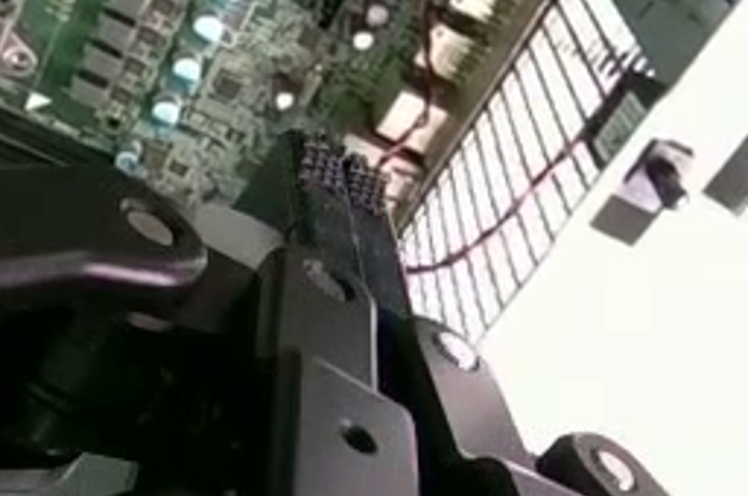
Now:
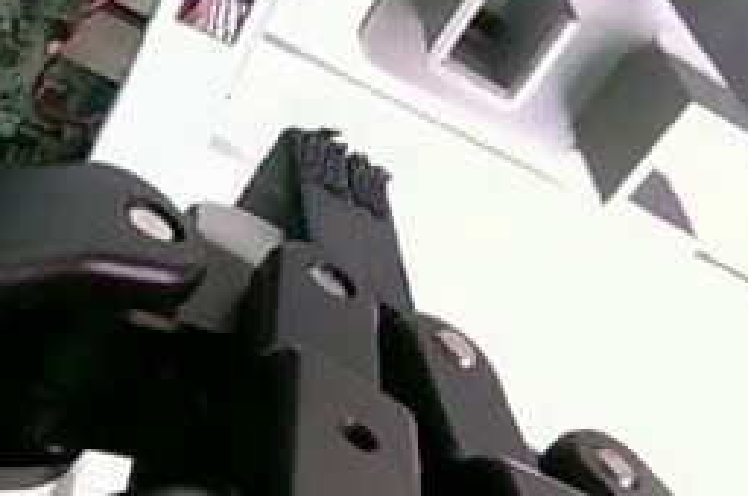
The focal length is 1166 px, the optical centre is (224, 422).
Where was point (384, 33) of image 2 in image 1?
hidden
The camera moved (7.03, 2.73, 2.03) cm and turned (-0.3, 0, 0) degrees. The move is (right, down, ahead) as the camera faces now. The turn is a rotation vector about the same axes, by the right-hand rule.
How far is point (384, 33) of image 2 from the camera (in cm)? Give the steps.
Match in image 1: hidden, so can't triangulate
Depth ≈ 34.5 cm
